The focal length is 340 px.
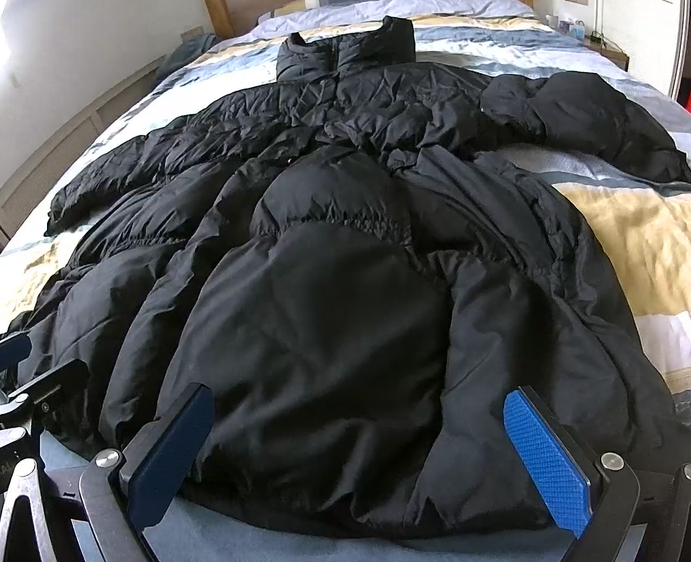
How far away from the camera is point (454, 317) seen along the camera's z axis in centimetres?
18.4

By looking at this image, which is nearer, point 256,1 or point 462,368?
point 462,368

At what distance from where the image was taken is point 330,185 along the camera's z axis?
0.24 metres

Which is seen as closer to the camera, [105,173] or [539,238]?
[539,238]

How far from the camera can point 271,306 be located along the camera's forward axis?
17.4cm

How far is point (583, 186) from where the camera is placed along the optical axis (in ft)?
0.95

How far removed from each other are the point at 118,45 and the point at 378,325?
7.082ft

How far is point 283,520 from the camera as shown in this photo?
5.73 inches

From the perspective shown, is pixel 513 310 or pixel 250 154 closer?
pixel 513 310

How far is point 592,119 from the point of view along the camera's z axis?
0.30m

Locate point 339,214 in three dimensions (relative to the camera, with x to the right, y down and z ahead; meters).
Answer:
(-0.004, -0.045, 0.229)

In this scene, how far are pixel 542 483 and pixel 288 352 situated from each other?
0.404 ft

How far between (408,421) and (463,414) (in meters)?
0.03

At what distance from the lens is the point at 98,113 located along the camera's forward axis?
4.103 ft

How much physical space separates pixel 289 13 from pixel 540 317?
1.89 m

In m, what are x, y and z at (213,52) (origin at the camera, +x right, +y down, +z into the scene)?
(-0.655, -1.118, 1.305)

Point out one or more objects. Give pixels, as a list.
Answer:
- quilt (685,254)

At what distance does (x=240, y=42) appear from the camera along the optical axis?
1289 mm
